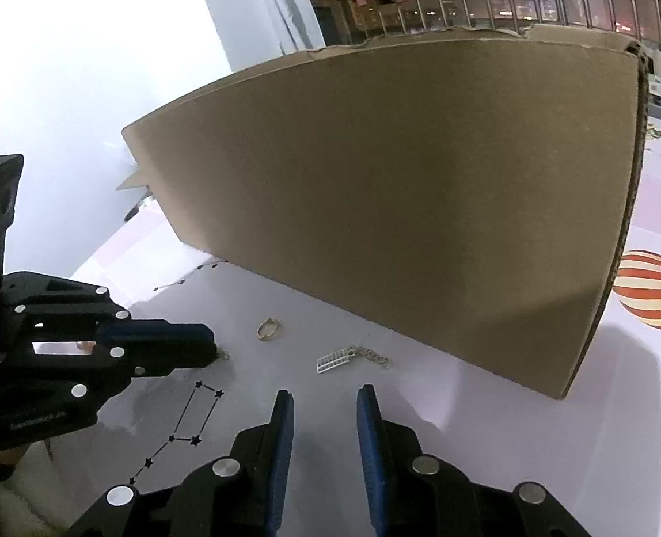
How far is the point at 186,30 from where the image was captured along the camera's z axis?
1086mm

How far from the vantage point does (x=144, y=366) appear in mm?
141

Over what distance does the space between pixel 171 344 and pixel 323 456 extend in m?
0.09

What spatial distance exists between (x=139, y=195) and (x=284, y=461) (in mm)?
1686

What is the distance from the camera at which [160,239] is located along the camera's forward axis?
0.32 meters

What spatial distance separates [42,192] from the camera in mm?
1112

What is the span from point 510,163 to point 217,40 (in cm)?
137.1

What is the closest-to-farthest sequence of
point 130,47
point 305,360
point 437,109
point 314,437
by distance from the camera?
1. point 437,109
2. point 314,437
3. point 305,360
4. point 130,47

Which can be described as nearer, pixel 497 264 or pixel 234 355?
pixel 497 264

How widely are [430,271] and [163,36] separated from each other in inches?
64.25

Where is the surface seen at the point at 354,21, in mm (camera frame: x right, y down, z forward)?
(173, -1738, 2021)

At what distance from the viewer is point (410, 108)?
0.08m

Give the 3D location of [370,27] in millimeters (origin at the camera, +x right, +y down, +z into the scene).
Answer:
(279, -1675, 2015)

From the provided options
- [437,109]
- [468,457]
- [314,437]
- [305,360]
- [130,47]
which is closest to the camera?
[437,109]

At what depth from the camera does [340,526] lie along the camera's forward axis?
3.60 inches

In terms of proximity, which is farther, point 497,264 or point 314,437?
point 314,437

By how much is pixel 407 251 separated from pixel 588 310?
0.06m

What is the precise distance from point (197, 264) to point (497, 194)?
0.738 feet

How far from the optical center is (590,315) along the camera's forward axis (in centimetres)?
7.5

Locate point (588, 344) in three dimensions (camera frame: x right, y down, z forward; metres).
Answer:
(0.075, 0.019, 0.081)

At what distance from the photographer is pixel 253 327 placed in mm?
179

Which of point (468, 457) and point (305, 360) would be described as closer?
point (468, 457)

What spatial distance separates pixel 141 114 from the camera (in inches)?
54.41
